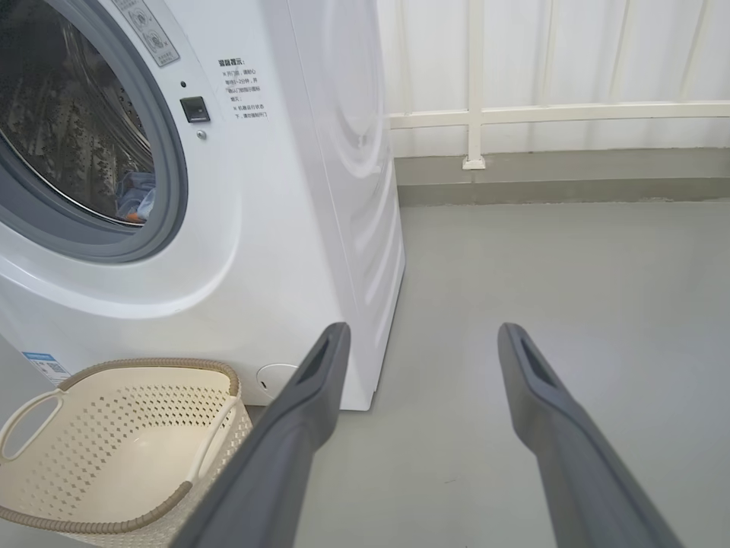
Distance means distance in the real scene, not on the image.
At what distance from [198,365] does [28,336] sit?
28.4 centimetres

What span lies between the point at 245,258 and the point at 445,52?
0.881 meters

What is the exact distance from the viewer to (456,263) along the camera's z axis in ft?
2.757

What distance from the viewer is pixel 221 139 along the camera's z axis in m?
0.357

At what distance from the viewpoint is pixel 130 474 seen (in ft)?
1.865

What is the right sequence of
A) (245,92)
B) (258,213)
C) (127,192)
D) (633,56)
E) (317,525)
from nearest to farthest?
(245,92) → (258,213) → (317,525) → (127,192) → (633,56)

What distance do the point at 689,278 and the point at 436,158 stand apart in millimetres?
774

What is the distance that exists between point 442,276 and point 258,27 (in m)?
0.616

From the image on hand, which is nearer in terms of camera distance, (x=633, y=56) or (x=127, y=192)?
(x=127, y=192)

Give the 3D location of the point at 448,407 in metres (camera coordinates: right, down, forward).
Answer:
(0.124, 0.199, 0.539)

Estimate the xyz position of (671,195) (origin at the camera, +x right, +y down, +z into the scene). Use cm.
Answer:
(84.2, -21.5, 91.2)

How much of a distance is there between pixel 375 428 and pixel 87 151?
2.089 ft

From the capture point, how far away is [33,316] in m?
0.561

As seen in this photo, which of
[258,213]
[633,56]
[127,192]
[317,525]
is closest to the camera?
[258,213]

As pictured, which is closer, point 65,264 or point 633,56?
point 65,264

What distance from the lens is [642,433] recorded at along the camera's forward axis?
1.442 ft

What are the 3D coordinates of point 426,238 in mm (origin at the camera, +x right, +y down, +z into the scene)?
(161, -89, 950)

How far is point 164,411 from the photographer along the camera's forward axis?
0.601 meters

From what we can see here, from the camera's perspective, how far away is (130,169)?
26.35 inches

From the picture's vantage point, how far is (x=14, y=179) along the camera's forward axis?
49.5 centimetres

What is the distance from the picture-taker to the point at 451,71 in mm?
1001

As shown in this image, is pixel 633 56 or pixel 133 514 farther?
pixel 633 56

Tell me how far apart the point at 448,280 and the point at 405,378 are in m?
0.274
